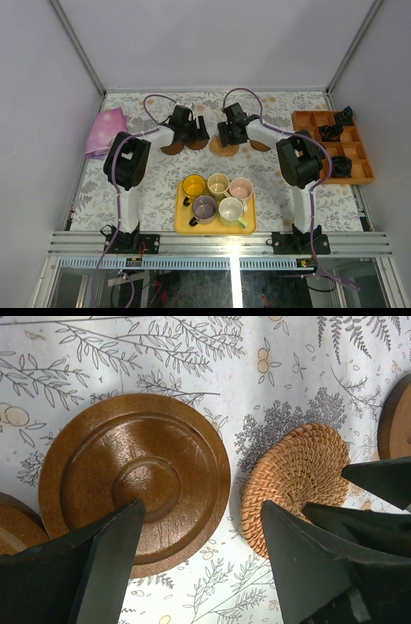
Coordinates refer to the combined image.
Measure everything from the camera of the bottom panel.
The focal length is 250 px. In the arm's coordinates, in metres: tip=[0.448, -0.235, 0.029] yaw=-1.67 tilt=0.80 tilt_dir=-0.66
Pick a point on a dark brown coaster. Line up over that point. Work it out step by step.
Dark brown coaster: at (134, 482)
Where the gripper would land: (192, 499)
Gap right in the image ~ -0.035 m
Gap up in the image ~ 0.016 m
Image right, in the arm's axes = (cos(yaw), sin(yaw)) = (cos(-1.67), sin(-1.67)) = (-0.099, -0.995)
Image up, in the arm's axes = (-sin(yaw), cos(yaw)) = (0.995, -0.099)
Move = gap right * image right + gap up * image up = -0.035 * (-0.099, -0.995) + 0.016 * (0.995, -0.099) = (0.019, 0.033) m
New position = tip + move = (0.448, -0.235) + (0.019, 0.033) = (0.467, -0.202) m
Distance to move = sqrt(0.019**2 + 0.033**2) = 0.038 m
Already lined up (within 0.02 m)? 0.038 >= 0.02, so no
